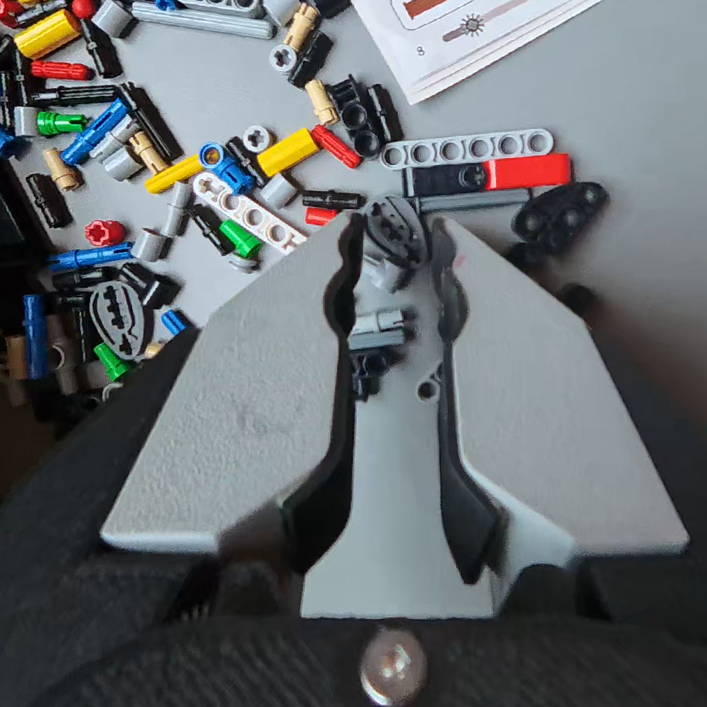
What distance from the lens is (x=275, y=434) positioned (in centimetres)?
8.0

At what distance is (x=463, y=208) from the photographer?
15.3cm

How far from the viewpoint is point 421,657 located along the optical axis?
0.055 metres

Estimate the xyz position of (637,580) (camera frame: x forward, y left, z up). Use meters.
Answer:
(0.062, -0.031, -0.023)

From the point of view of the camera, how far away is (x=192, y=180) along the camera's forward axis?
0.163 meters

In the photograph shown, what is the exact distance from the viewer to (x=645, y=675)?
0.052m

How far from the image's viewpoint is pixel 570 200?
14.2cm

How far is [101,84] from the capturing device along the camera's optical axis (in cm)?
15.7

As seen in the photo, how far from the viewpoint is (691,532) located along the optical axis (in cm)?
6.5

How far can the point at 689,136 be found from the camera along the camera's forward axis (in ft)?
0.460

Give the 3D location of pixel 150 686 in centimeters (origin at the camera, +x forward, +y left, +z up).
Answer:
(5.5, 1.7, -2.7)
